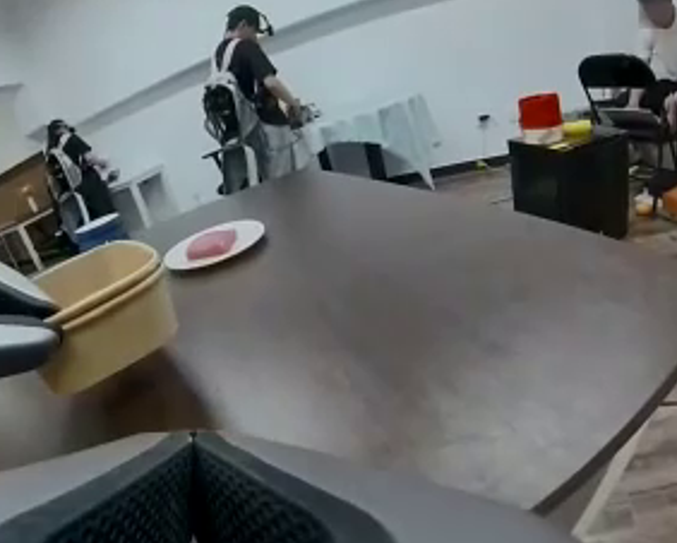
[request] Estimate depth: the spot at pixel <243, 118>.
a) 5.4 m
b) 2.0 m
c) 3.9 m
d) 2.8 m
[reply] b
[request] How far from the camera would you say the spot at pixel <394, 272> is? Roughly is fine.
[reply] 0.4 m
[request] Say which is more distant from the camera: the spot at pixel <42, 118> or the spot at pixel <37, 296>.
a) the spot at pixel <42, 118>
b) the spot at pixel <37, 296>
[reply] a
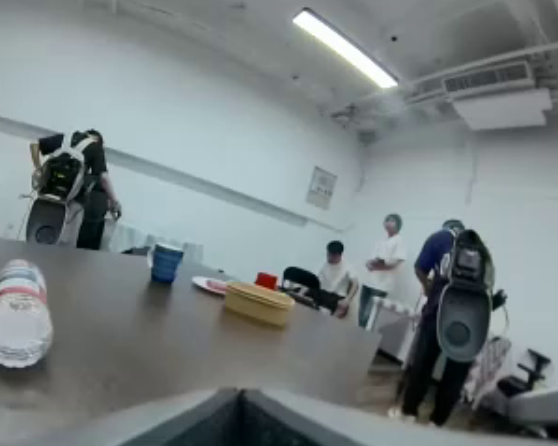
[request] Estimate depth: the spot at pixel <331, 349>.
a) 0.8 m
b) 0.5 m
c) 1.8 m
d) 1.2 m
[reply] b
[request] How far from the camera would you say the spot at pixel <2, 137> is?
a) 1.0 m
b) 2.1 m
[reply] b
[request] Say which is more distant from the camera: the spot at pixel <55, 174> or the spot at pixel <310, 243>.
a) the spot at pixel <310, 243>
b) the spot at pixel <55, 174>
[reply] a
